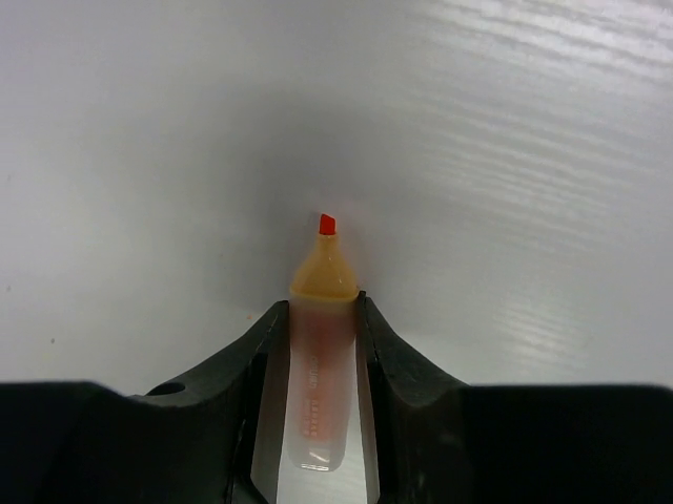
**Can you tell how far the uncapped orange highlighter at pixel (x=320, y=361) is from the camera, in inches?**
5.9 in.

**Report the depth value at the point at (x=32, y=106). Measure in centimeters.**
14.3 cm.

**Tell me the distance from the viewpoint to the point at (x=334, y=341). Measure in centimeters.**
14.7 cm.

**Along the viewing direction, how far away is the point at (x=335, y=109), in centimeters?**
13.1 cm.

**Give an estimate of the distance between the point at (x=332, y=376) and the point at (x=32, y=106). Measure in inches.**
5.6 in.

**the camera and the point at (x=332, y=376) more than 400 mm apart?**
No.

